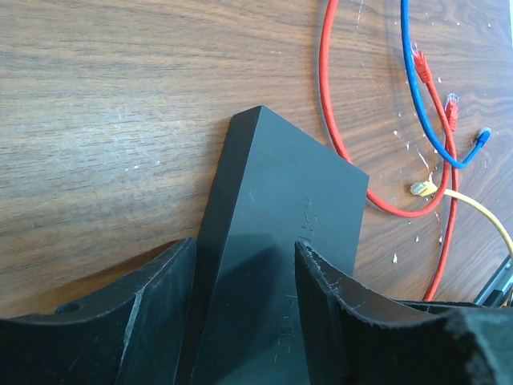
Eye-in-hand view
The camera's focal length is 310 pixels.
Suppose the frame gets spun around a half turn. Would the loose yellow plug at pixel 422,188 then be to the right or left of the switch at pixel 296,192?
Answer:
Left.
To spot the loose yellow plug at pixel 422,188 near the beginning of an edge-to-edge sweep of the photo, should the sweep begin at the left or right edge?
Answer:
Right.
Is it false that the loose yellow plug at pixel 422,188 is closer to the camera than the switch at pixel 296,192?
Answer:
Yes.
